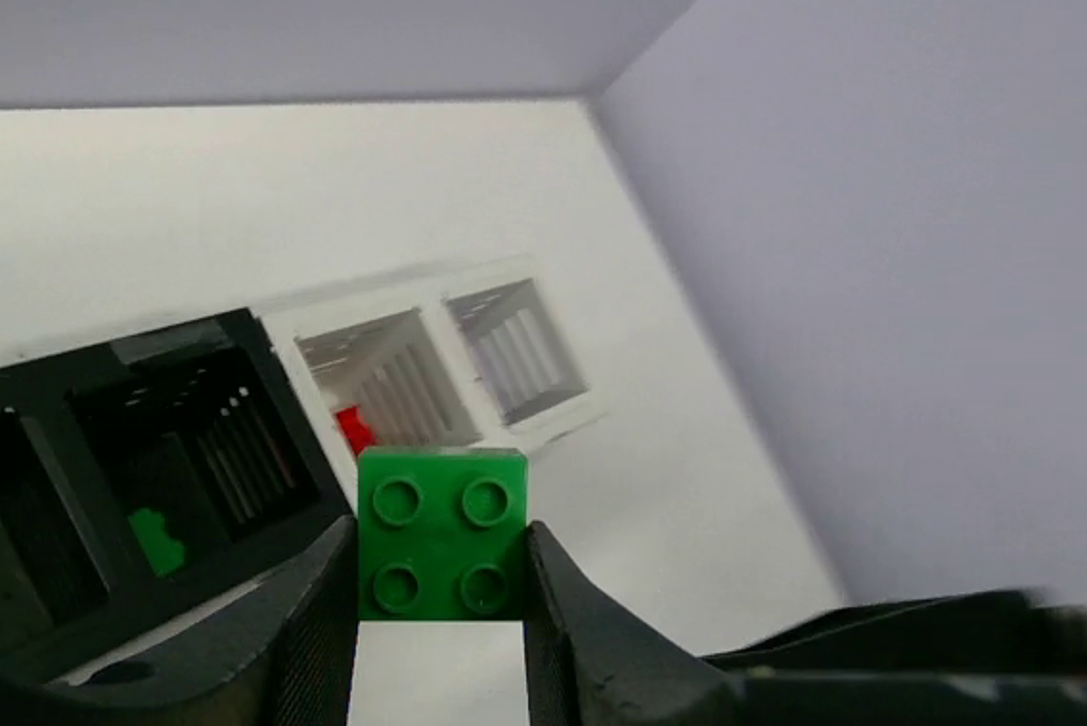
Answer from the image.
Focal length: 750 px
Q: Judging by the image, how wide do you think the green two-by-two plastic brick is?
A: 3.0 cm.
Q: How far does the camera sit from the green two-by-two plastic brick?
A: 13.7 cm.
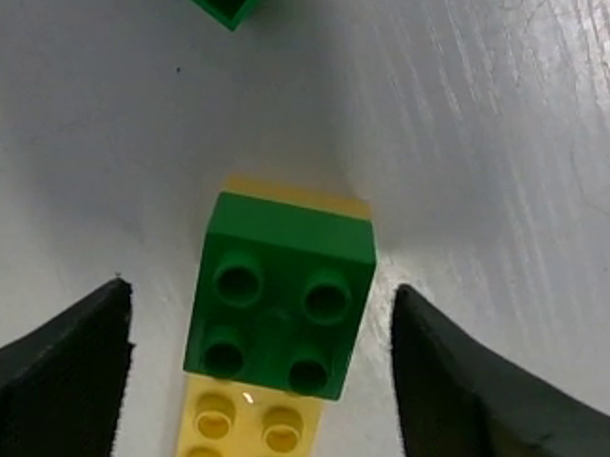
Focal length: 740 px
Q: Judging by the image, how wide do you think the square lego is?
A: 3.1 cm.
Q: How far does the camera sit from the square lego?
A: 13.7 cm.
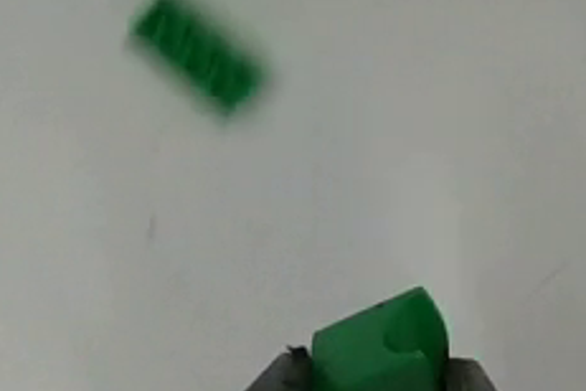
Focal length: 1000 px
Q: Judging by the image, how wide do you think the small loose green brick is?
A: 1.8 cm.
Q: How far does the camera sit from the small loose green brick?
A: 24.7 cm.
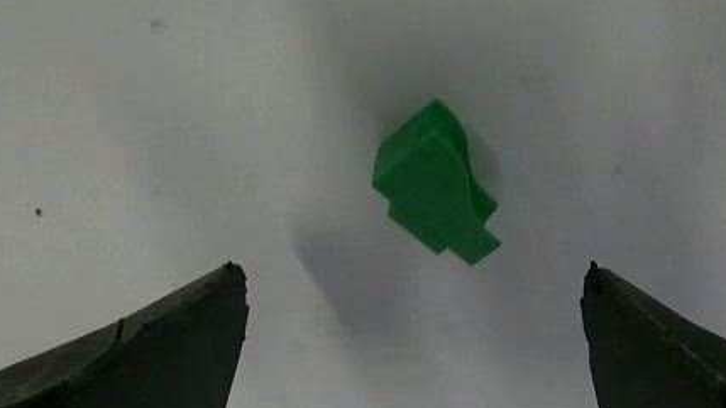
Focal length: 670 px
Q: Judging by the image, how wide do you think the small green lego is?
A: 2.1 cm.
Q: How far does the camera sit from the small green lego?
A: 14.1 cm.
